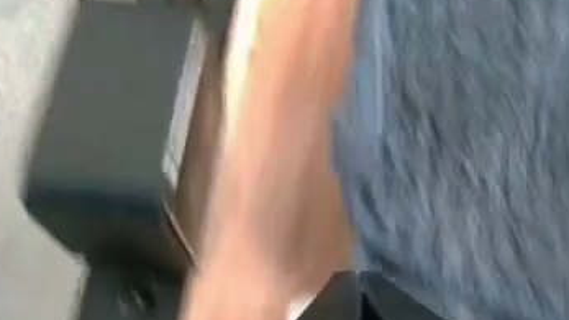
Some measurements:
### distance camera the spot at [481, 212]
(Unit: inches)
It's 4.8 inches away.

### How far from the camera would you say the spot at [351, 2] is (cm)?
Depth: 17.8 centimeters.

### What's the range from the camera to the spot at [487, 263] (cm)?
I'd estimate 11.9 centimeters.

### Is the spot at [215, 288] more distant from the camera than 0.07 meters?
Yes

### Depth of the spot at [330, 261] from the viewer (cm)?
Estimated at 14.0 centimeters.

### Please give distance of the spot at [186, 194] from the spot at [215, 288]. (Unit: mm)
It's about 36 millimeters.

